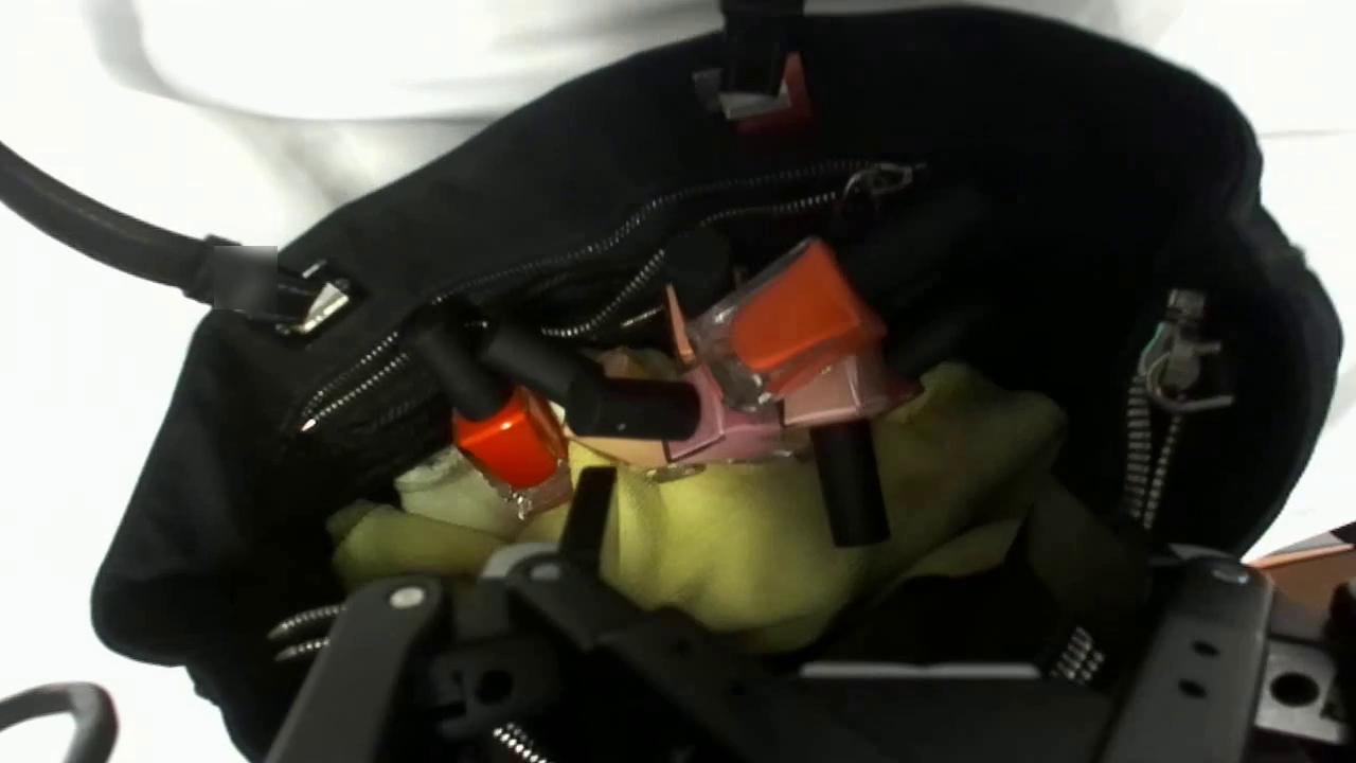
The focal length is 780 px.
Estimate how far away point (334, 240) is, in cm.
19.5
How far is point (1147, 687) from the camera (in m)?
0.084
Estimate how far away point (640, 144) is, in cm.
19.5
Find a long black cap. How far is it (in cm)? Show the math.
Location: (844, 446)
Opposite edges: (821, 490), (879, 479)
Size in the image = √((879 - 821)² + (490 - 479)²) = 59 px
Real size ≈ 1.7 cm
Depth = focal length · real size / size in the image = 780 · 1.7 / 59 = 22.5 cm
